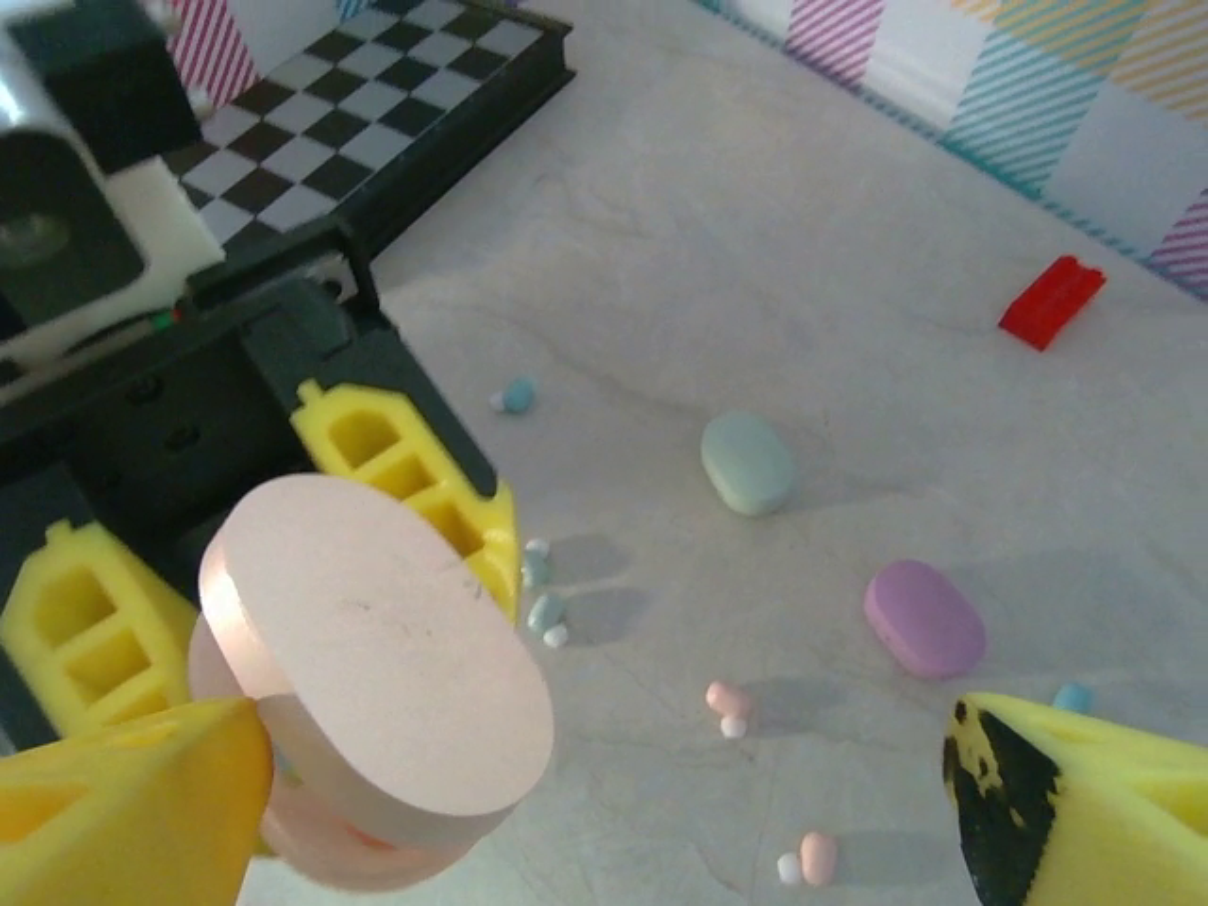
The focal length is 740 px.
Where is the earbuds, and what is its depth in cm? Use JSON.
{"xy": [729, 701], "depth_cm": 35.1}
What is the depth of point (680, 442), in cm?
43.9
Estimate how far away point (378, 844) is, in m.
0.098
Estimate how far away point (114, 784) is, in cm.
6.8
